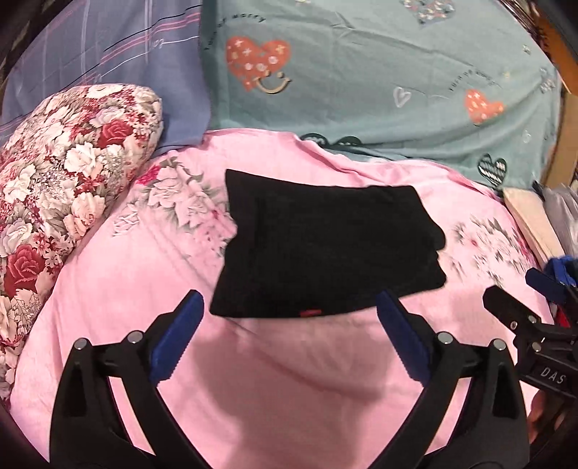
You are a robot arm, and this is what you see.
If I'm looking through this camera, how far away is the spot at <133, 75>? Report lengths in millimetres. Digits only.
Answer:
354
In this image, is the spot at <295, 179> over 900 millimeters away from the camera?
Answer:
no
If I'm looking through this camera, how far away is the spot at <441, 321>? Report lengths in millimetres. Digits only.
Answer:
204
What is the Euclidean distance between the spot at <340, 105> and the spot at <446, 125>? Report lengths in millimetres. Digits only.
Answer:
275
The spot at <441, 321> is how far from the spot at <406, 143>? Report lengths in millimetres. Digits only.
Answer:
423
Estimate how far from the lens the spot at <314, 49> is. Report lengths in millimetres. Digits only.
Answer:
347
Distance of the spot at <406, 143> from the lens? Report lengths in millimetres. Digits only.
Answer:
458
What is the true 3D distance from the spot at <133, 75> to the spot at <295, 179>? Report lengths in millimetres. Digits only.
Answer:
506
